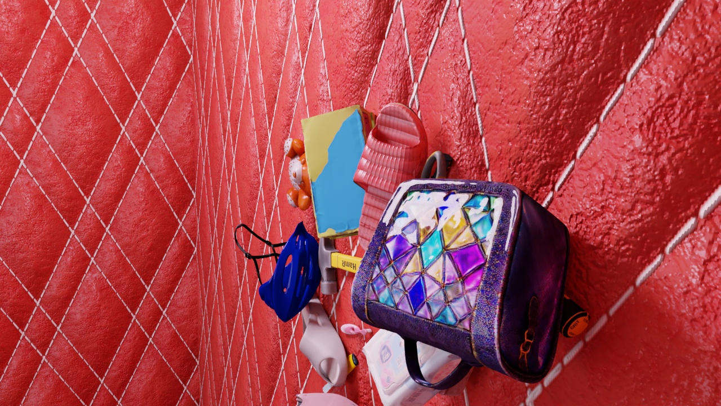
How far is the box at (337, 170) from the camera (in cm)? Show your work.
Edge pixels: (336, 110), (354, 234)
Real span ~ 22.4 cm
Apparent span = sqrt((354 - 336)**2 + (234 - 110)**2) = 125 px
Focal length ~ 520 px
Depth = focal length * real span / apparent span = 520 * 22.4 / 125 = 93.2 cm
